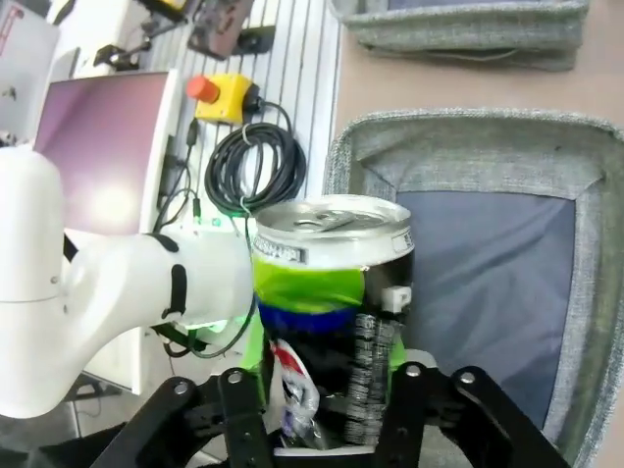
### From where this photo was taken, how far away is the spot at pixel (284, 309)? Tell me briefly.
About 112 millimeters.

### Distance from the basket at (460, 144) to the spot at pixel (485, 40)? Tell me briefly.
Estimated: 90 millimeters.

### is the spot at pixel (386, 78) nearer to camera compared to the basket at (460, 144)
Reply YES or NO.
NO.

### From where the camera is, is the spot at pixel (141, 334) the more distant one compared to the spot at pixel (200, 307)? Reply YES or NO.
YES.

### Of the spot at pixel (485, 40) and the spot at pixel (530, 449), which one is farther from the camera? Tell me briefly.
The spot at pixel (485, 40) is further.

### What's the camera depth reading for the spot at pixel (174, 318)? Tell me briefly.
About 415 millimeters from the camera.

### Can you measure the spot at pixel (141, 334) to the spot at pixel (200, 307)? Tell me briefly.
Best guess: 233 millimeters.

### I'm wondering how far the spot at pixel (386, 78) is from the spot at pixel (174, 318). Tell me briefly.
Best guess: 367 millimeters.

